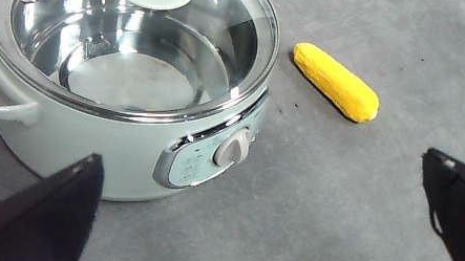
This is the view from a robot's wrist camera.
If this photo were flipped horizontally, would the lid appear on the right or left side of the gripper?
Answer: right
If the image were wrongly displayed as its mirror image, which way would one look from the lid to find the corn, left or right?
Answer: left
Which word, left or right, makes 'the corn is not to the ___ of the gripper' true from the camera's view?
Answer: left
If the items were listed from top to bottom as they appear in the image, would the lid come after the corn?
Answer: no
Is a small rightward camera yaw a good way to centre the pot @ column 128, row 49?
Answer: no
